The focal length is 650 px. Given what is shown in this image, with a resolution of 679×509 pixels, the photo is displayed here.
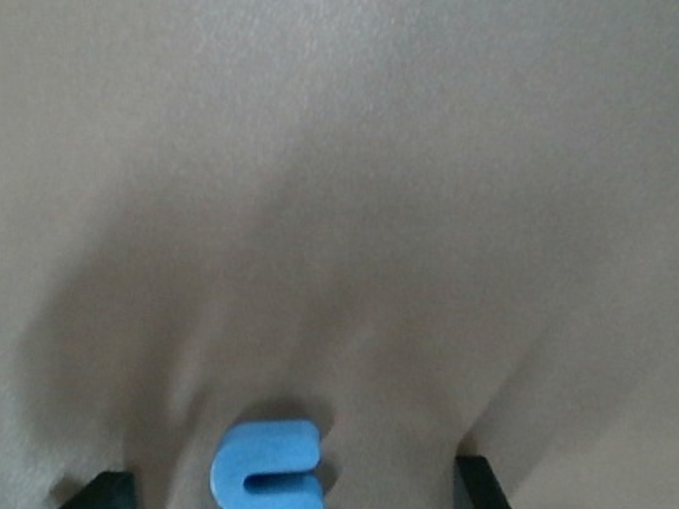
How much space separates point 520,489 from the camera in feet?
0.500

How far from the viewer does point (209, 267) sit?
0.462 ft

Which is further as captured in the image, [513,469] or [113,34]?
[513,469]

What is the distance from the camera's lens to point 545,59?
135mm

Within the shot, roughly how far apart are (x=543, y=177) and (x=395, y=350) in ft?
0.162

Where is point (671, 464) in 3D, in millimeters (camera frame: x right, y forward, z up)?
(78, 152, -49)

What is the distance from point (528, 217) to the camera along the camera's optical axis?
141 mm

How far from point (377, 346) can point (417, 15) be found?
0.233ft

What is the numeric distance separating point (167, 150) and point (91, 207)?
2.0cm

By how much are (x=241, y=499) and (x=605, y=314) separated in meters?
0.090

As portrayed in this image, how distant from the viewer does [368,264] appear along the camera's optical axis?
142mm

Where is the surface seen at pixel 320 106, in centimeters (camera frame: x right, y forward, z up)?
(-0.4, 13.5, 3.1)

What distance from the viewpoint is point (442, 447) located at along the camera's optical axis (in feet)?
0.493

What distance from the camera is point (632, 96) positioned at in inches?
5.38

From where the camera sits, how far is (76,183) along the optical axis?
137 mm

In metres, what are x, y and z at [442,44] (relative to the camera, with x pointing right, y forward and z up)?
(0.021, 0.134, 0.043)

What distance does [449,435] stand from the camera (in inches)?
5.89

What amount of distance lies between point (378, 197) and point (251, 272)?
3.2cm
